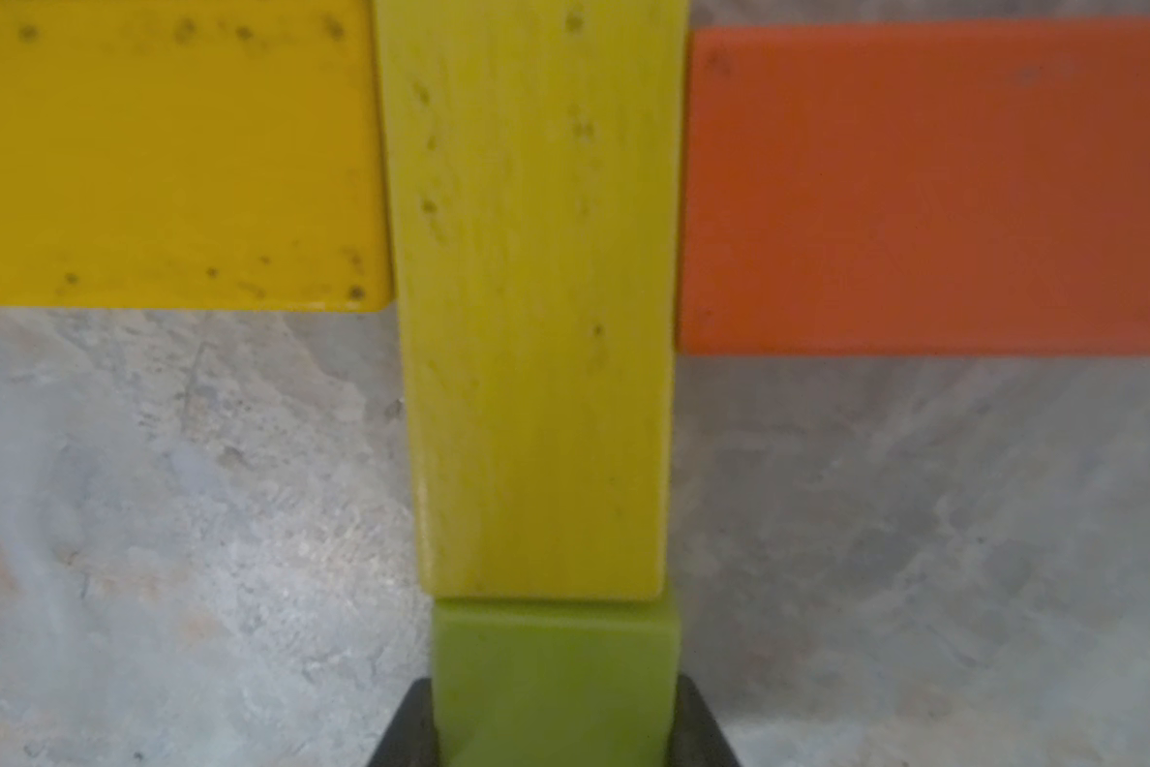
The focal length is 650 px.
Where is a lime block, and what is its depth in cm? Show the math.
Position in the image: (554, 732)
Opposite edges: (438, 734), (669, 734)
Size in the image = 669 − 438 = 231 px
True size ≈ 2.8 cm
Depth = focal length × true size / size in the image = 650 × 2.8 / 231 = 7.9 cm
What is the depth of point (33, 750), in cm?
10.9
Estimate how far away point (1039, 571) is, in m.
0.089
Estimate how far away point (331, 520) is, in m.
0.093
